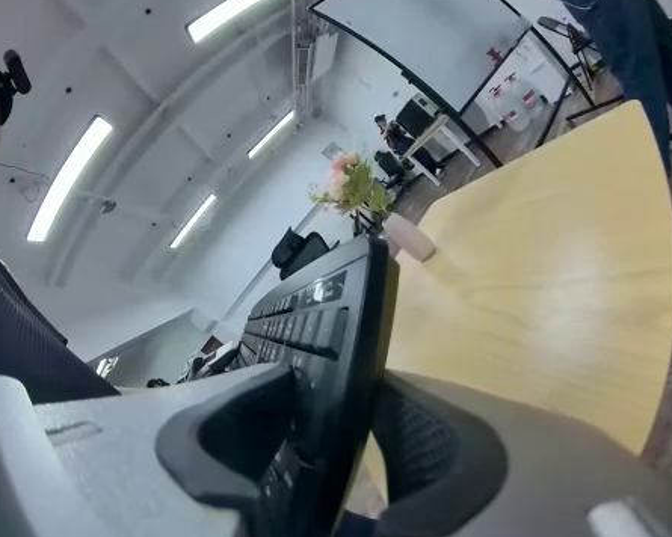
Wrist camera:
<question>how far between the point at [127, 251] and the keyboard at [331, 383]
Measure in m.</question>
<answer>4.99 metres</answer>
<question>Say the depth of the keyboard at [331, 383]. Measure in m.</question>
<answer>0.08 metres</answer>
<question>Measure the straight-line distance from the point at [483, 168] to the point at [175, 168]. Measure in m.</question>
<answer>4.73 metres</answer>
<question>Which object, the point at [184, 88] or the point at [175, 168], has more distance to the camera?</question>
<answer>The point at [175, 168]</answer>
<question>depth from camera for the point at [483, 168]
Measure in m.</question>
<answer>2.40 metres</answer>
